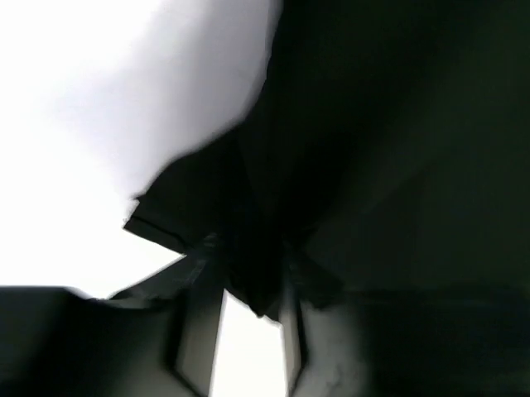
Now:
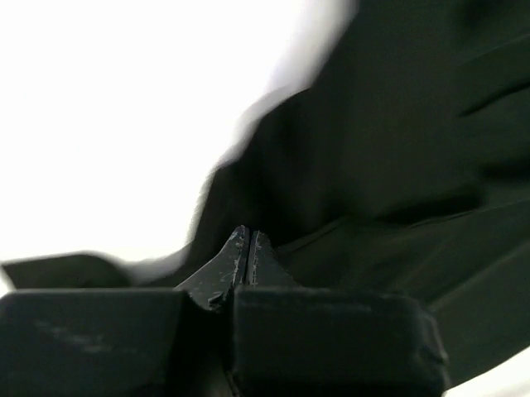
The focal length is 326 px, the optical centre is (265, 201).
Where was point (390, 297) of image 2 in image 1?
on the gripper
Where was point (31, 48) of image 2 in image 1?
out of view
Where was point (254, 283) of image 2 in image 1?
on the gripper
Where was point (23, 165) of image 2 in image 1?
out of view
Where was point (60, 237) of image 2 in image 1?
out of view
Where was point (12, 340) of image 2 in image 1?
on the gripper
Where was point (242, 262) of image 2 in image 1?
on the gripper
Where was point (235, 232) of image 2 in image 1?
on the gripper
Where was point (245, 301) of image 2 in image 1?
on the gripper
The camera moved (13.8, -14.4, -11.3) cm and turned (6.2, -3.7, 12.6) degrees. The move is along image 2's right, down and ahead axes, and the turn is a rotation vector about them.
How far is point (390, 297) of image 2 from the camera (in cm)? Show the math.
In image 1: it moves with the camera, so can't triangulate
Estimated depth ≈ 3.5 cm
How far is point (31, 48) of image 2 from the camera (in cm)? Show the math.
In image 1: out of view, so can't triangulate
Estimated depth ≈ 15.0 cm
